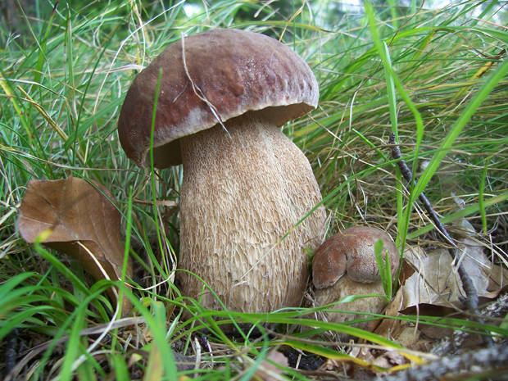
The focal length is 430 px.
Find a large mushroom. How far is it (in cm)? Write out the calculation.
Position in the image: (233, 162)
Opposite edges: (204, 32), (265, 310)
Apparent size = sqrt((265 - 204)^2 + (310 - 32)^2) = 285 px
Actual size: about 16.1 cm
Depth = focal length * actual size / apparent size = 430 * 16.1 / 285 = 24.3 cm
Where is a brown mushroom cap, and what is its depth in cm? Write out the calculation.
Position in the image: (213, 90)
Opposite edges: (118, 121), (303, 61)
Apparent size = sqrt((303 - 118)^2 + (121 - 61)^2) = 194 px
Actual size: about 10.2 cm
Depth = focal length * actual size / apparent size = 430 * 10.2 / 194 = 22.6 cm
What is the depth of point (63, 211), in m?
0.220
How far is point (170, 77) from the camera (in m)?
0.224
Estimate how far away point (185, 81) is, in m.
0.221
